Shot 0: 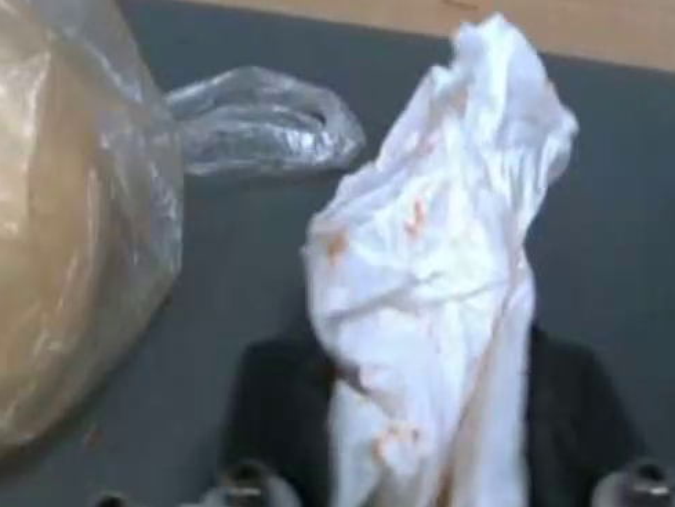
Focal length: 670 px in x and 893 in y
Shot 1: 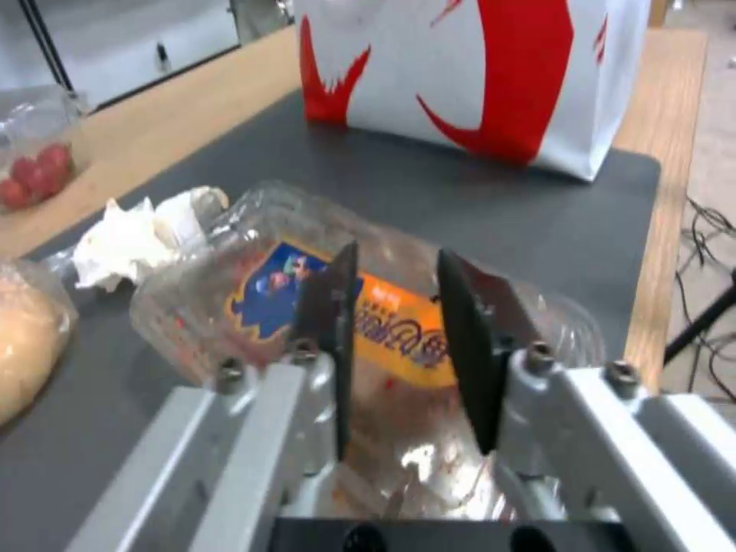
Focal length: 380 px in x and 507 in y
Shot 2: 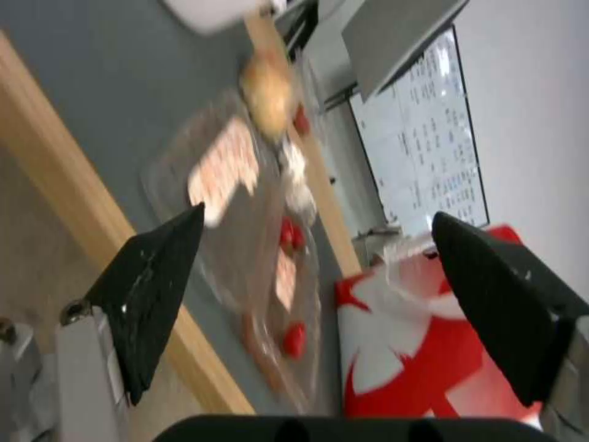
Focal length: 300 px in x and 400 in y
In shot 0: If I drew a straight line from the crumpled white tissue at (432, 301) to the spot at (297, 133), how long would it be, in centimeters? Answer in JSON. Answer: {"value_cm": 8.0}
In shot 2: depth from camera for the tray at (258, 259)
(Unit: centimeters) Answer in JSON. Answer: {"value_cm": 30.7}
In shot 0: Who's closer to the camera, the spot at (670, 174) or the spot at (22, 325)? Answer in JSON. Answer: {"value": "spot at (22, 325)"}
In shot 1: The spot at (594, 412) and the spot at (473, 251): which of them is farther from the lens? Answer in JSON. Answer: {"value": "spot at (473, 251)"}
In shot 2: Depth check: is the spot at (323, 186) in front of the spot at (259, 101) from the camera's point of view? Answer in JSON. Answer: {"value": false}
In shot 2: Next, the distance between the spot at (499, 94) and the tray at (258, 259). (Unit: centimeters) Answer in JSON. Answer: {"value_cm": 282.9}
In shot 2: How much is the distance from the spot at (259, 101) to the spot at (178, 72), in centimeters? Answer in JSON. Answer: {"value_cm": 12.8}
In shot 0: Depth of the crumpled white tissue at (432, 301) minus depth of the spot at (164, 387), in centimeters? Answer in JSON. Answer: {"value_cm": -2.2}
